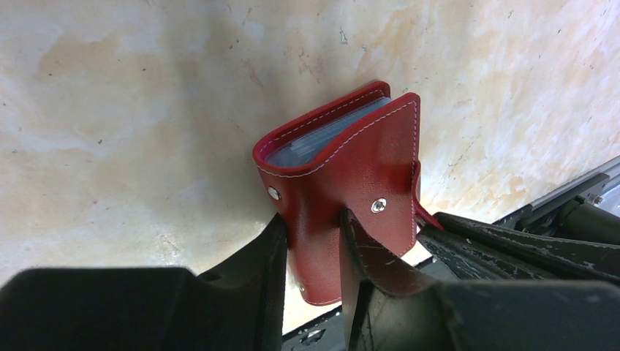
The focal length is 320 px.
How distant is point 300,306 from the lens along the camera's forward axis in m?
0.199

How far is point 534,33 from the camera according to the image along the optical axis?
7.39 inches

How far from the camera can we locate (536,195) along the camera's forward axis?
13.04 inches

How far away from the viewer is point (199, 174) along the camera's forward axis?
0.119 meters

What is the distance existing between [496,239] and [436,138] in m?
0.083

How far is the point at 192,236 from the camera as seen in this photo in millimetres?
131

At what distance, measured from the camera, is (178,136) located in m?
0.108

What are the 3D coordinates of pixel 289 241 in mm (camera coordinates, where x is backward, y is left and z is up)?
(-139, 11, -29)

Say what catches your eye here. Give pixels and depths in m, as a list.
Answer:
- red leather card holder (343,168): 0.124 m

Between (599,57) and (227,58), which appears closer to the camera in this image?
(227,58)

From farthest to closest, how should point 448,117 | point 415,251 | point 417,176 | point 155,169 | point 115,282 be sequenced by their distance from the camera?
point 415,251 > point 448,117 > point 417,176 > point 155,169 > point 115,282

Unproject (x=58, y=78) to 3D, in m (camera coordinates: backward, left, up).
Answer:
(-0.084, 0.069, 0.026)

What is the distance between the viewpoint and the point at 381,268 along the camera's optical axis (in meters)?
0.081

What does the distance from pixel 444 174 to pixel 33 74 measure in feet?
0.684

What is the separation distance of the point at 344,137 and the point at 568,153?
0.322 meters

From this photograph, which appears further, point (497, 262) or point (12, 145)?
point (497, 262)

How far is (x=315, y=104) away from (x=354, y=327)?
3.33 inches

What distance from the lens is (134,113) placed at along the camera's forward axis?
0.320 feet
